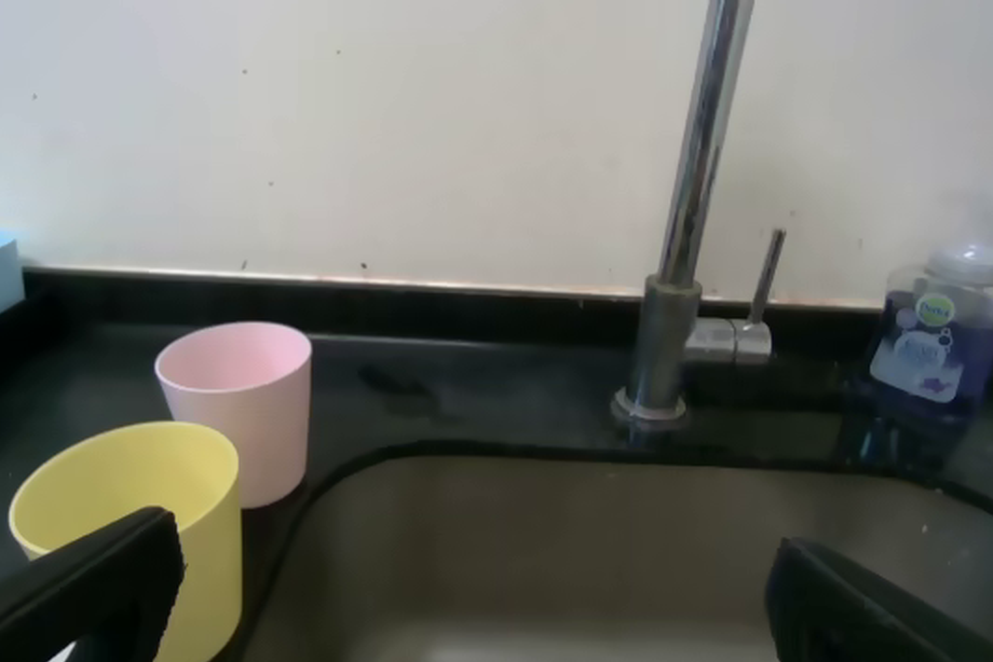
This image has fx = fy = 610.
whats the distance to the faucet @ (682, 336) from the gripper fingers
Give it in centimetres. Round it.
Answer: 34 centimetres away.
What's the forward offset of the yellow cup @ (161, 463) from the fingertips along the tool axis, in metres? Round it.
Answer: I'd say 0.14 metres.
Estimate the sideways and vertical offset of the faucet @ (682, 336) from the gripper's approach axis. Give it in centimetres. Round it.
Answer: The in-plane displacement from the gripper axis to the faucet @ (682, 336) amounts to 13 centimetres to the right and 11 centimetres down.
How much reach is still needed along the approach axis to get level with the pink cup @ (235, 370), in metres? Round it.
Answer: About 0.23 metres, forward only.
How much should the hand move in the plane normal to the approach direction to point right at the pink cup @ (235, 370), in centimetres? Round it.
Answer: To line the gripper up with the pink cup @ (235, 370) in its own frame, it should move 14 centimetres to the left and 10 centimetres down.
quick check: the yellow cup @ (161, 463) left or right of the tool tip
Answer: Confirmed: left.
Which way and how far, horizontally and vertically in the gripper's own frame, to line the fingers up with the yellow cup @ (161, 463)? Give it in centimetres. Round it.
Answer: Move 14 centimetres to the left and 10 centimetres down.
